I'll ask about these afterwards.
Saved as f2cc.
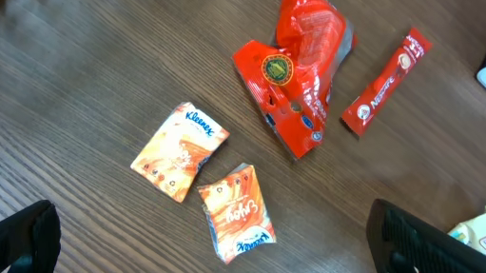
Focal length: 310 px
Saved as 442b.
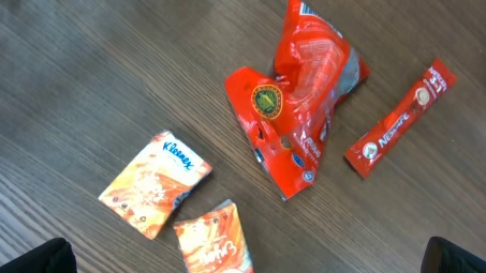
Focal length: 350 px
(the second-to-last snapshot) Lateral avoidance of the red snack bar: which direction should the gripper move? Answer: left
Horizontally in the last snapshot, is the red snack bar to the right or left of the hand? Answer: right
